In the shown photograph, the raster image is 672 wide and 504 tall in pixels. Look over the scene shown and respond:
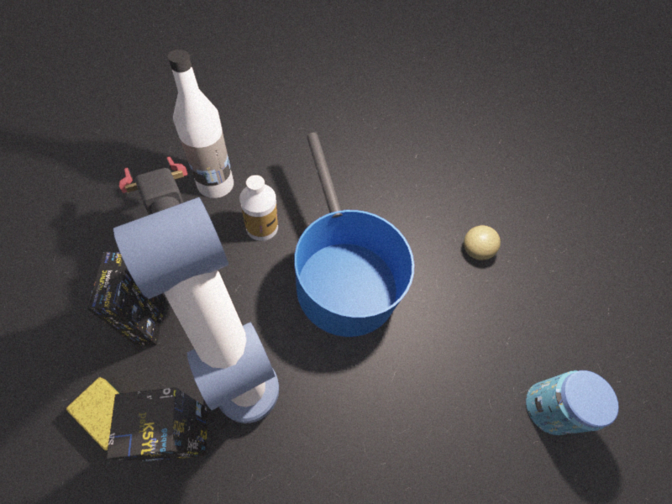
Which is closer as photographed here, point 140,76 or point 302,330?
point 302,330

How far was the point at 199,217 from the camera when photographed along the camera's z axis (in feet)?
1.207

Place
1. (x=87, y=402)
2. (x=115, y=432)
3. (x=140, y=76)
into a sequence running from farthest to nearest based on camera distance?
(x=140, y=76)
(x=87, y=402)
(x=115, y=432)

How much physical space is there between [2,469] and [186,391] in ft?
0.877

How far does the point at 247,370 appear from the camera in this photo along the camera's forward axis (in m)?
0.454

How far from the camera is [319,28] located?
113.9 cm

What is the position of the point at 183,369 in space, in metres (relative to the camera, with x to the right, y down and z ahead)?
(-0.256, 0.196, 0.663)

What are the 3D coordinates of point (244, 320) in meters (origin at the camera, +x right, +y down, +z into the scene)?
(-0.165, 0.123, 0.711)

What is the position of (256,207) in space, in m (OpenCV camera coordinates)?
(-0.140, -0.078, 0.700)

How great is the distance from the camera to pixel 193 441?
1.759ft

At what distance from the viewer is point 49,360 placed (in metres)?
0.651

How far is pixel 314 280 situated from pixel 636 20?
1427 mm

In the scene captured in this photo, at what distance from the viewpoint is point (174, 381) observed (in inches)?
25.68

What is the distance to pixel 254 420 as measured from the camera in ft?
2.019

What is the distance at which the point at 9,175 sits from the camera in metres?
0.815

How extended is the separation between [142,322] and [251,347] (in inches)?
9.97

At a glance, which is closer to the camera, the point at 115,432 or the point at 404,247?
the point at 115,432

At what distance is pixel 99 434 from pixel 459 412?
563 mm

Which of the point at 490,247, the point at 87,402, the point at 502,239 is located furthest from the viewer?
the point at 502,239

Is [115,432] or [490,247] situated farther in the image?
[490,247]

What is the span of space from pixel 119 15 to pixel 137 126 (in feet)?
1.419

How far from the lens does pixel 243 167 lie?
2.874 ft

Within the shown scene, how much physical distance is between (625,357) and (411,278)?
1.486ft
